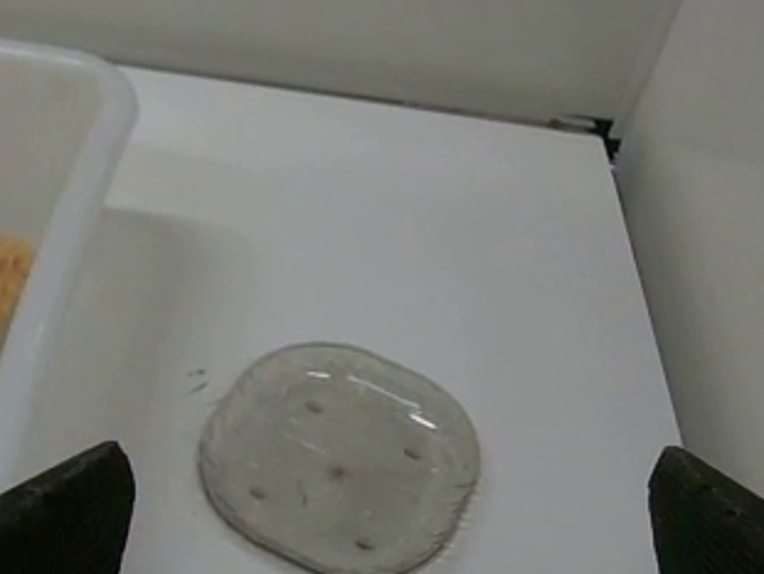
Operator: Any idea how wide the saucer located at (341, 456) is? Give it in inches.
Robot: 5.9 in
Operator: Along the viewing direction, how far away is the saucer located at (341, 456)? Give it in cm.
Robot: 53.9 cm
